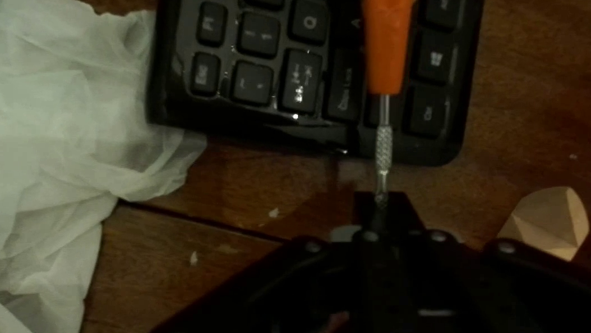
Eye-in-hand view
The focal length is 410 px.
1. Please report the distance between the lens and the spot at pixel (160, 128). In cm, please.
Roughly 16.9 cm from the viewpoint.
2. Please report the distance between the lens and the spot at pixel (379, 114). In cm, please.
Roughly 15.8 cm from the viewpoint.
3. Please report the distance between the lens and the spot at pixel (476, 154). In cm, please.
Roughly 20.8 cm from the viewpoint.
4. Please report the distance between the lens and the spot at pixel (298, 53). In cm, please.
Roughly 16.3 cm from the viewpoint.
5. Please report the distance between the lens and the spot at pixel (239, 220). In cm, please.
Roughly 18.6 cm from the viewpoint.
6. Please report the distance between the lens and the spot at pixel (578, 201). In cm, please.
Roughly 19.4 cm from the viewpoint.
